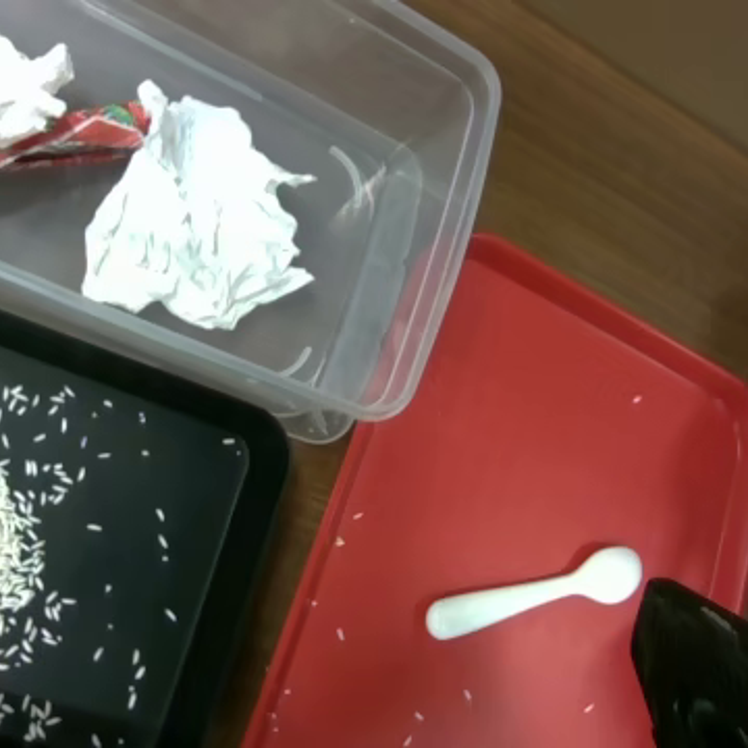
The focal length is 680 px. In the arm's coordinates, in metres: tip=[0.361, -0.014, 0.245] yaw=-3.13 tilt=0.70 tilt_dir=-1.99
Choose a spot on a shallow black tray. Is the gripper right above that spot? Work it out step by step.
Shallow black tray: at (194, 464)
Going straight down, the gripper lands at: (138, 523)
Gap right in the picture ≈ 0.026 m
Gap up in the picture ≈ 0.030 m
Picture right, in the arm's axes = (cos(yaw), sin(yaw)) = (cos(-3.13), sin(-3.13)) = (-1.000, -0.012)
Picture up, in the arm's axes = (-sin(yaw), cos(yaw)) = (0.012, -1.000)
Move = gap right × picture right + gap up × picture up = 0.026 × (-1.000, -0.012) + 0.030 × (0.012, -1.000) = (-0.026, -0.030) m
New position = tip + move = (0.361, -0.014) + (-0.026, -0.030) = (0.335, -0.044) m
Distance to move = √((-0.026)² + (-0.030)²) = 0.040 m
Lined up (within 0.02 m)? 0.040 ≥ 0.02, so no
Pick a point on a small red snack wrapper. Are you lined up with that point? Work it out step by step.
Small red snack wrapper: at (92, 136)
Going straight down, the gripper lands at: (138, 523)
Gap right in the picture ≈ -0.034 m
Gap up in the picture ≈ 0.184 m
Picture right, in the arm's axes = (cos(yaw), sin(yaw)) = (cos(-3.13), sin(-3.13)) = (-1.000, -0.012)
Picture up, in the arm's axes = (-sin(yaw), cos(yaw)) = (0.012, -1.000)
Move = gap right × picture right + gap up × picture up = -0.034 × (-1.000, -0.012) + 0.184 × (0.012, -1.000) = (0.036, -0.184) m
New position = tip + move = (0.361, -0.014) + (0.036, -0.184) = (0.397, -0.198) m
Distance to move = √(0.036² + (-0.184)²) = 0.187 m
Lined up (within 0.02 m)? 0.187 ≥ 0.02, so no
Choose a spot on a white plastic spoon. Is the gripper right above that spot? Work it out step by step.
White plastic spoon: at (605, 580)
Going straight down, the gripper lands at: (138, 523)
Gap right in the picture ≈ 0.282 m
Gap up in the picture ≈ -0.037 m
Picture right, in the arm's axes = (cos(yaw), sin(yaw)) = (cos(-3.13), sin(-3.13)) = (-1.000, -0.012)
Picture up, in the arm's axes = (-sin(yaw), cos(yaw)) = (0.012, -1.000)
Move = gap right × picture right + gap up × picture up = 0.282 × (-1.000, -0.012) + (-0.037) × (0.012, -1.000) = (-0.282, 0.034) m
New position = tip + move = (0.361, -0.014) + (-0.282, 0.034) = (0.079, 0.020) m
Distance to move = √((-0.282)² + 0.034²) = 0.284 m
Lined up (within 0.02 m)? 0.284 ≥ 0.02, so no
